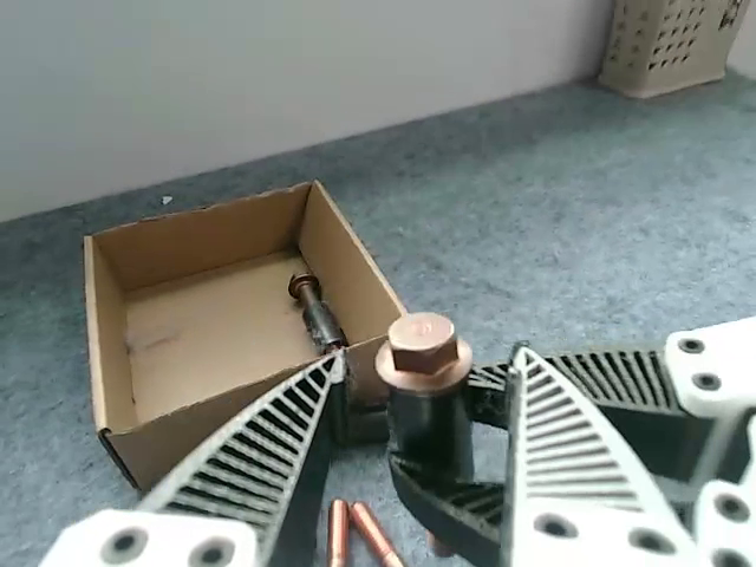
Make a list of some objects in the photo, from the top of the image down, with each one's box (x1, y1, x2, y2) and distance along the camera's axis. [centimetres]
- beige plastic basket: [599, 0, 750, 98], 54.8 cm
- brown cardboard box: [85, 182, 404, 490], 34.4 cm
- copper rod: [327, 500, 350, 567], 24.4 cm
- copper rod: [351, 502, 405, 567], 24.2 cm

